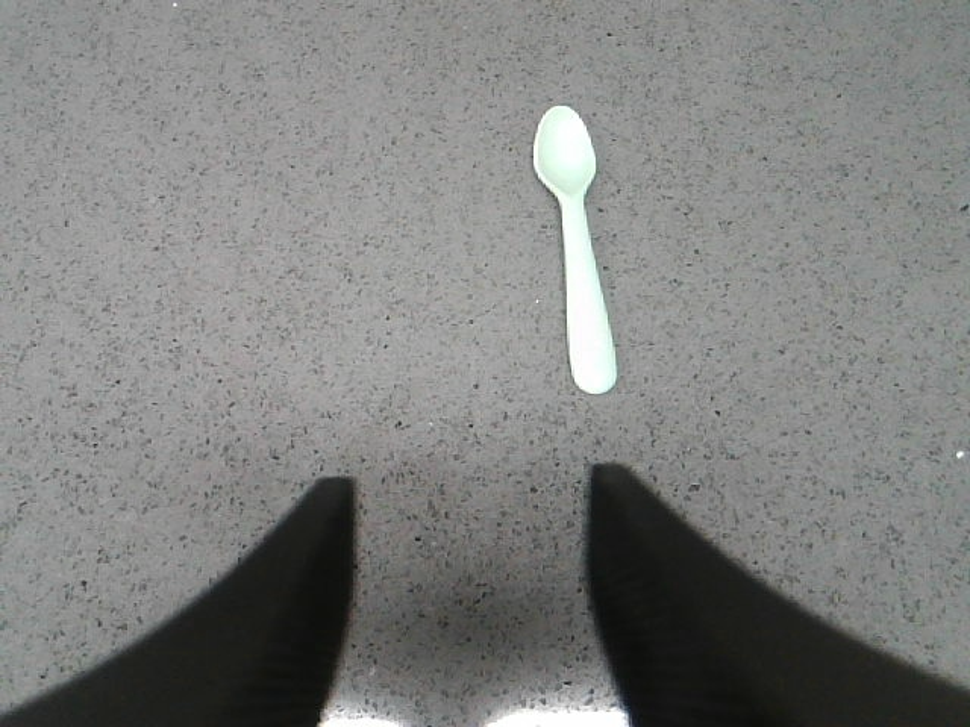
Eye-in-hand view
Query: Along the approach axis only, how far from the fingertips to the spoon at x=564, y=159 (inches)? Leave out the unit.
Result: 11.7
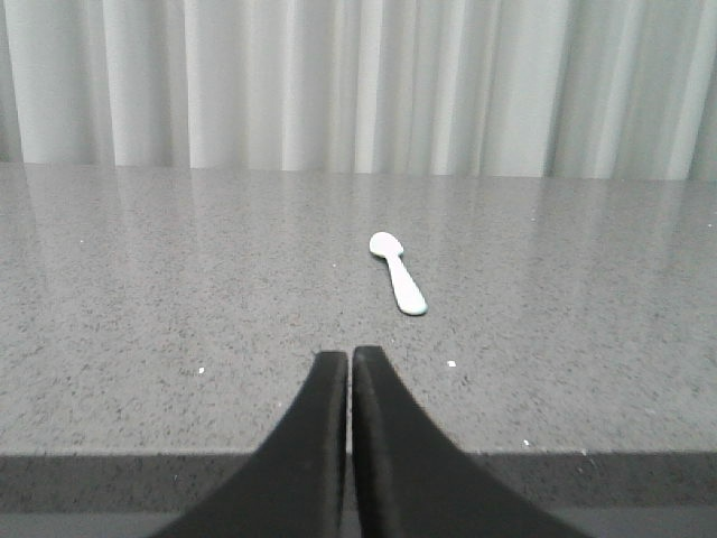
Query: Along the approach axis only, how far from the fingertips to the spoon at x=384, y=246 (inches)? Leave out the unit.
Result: 15.7
